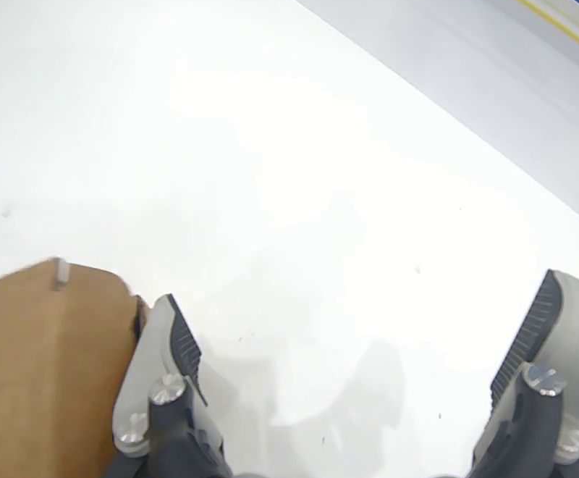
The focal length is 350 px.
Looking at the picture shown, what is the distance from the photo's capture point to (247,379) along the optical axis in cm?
20.4

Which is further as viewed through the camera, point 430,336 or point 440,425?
point 430,336

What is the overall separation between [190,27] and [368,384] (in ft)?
1.20

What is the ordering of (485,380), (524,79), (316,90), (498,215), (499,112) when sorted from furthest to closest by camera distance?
(524,79)
(499,112)
(316,90)
(498,215)
(485,380)

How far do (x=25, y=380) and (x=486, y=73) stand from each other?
2.06 metres

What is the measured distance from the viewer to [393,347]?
8.79 inches

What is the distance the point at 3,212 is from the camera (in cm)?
24.2

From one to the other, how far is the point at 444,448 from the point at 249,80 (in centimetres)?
33.8

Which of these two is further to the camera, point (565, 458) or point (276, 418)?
point (276, 418)

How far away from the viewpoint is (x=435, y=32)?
1.76 meters

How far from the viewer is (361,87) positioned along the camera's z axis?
360 millimetres

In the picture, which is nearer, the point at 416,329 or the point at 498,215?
the point at 416,329

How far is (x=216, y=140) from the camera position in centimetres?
29.8

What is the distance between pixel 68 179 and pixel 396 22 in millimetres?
1945

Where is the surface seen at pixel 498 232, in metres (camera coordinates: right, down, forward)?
(0.188, -0.008, 0.288)

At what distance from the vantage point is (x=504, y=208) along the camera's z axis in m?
0.30

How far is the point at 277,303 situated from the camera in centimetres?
23.1

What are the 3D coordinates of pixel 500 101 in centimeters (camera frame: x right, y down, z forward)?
(99.2, -65.1, 154.8)

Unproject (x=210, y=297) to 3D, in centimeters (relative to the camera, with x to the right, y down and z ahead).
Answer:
(-4.7, 3.7, 22.8)

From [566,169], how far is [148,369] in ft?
5.97

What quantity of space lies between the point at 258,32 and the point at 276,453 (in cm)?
38.6

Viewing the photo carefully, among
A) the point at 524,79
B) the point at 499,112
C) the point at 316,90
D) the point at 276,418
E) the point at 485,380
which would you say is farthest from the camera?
the point at 524,79

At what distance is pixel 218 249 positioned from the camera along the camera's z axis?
0.809 feet
